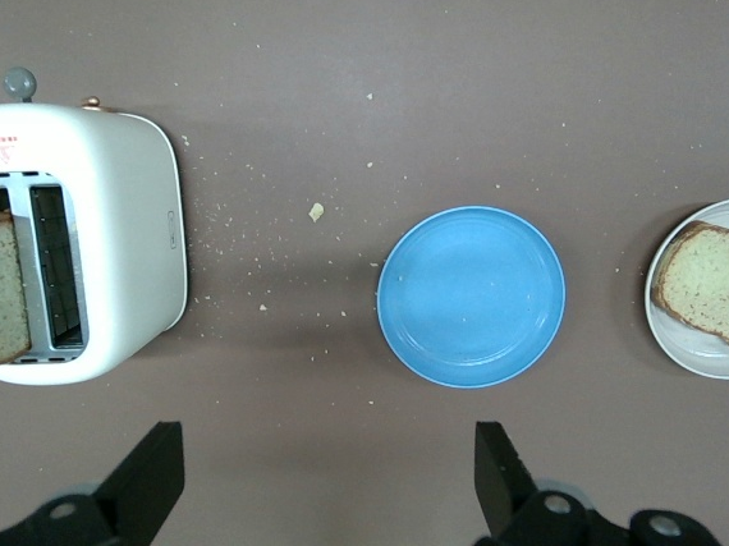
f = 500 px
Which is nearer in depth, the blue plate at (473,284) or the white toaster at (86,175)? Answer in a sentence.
Between the blue plate at (473,284) and the white toaster at (86,175), the lens is nearest to the white toaster.
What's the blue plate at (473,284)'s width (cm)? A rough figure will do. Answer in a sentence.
The span of the blue plate at (473,284) from edge to edge is 20 cm.
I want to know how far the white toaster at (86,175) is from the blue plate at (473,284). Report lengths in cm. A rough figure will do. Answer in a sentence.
From the white toaster at (86,175) to the blue plate at (473,284) it is 38 cm.
